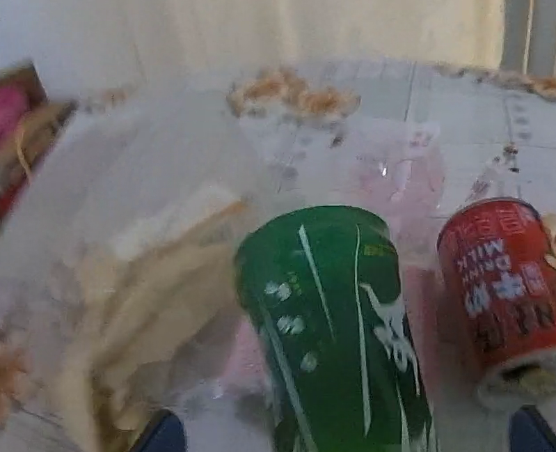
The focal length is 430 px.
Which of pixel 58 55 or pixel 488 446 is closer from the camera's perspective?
pixel 488 446

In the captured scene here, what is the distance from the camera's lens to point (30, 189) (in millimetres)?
478

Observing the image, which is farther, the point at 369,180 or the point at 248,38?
the point at 248,38

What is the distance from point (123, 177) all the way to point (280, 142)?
16.7 centimetres

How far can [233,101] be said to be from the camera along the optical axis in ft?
1.626

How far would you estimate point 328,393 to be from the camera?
0.122m

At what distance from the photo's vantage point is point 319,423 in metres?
0.119

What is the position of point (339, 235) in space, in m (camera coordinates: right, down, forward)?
(0.021, 0.003, 0.146)

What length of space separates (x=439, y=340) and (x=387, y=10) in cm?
91.8

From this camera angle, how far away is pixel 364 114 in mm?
413

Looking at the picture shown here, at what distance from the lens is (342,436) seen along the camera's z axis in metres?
0.116

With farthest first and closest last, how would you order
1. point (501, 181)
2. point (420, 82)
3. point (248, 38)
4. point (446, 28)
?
point (248, 38) → point (446, 28) → point (420, 82) → point (501, 181)

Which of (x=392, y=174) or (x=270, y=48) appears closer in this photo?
(x=392, y=174)

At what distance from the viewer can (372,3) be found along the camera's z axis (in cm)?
91.5

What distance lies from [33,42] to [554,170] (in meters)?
1.437

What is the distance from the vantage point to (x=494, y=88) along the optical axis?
0.413 metres

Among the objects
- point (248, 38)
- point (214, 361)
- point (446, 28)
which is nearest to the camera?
point (214, 361)

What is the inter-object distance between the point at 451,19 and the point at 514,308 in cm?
93.6

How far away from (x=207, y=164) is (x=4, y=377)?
10.25 inches

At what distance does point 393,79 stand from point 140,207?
0.998 feet

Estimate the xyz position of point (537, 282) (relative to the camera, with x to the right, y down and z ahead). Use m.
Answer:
(0.111, 0.021, 0.158)

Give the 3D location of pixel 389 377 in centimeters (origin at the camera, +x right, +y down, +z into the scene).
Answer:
(3.4, 4.7, 12.3)

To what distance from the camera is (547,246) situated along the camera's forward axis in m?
0.178
